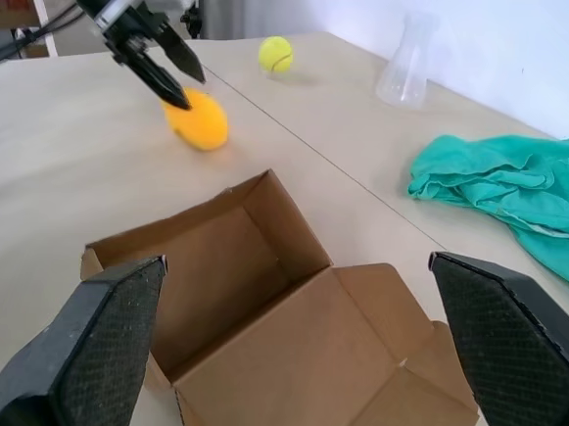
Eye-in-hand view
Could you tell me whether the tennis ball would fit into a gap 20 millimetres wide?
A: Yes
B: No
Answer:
B: No
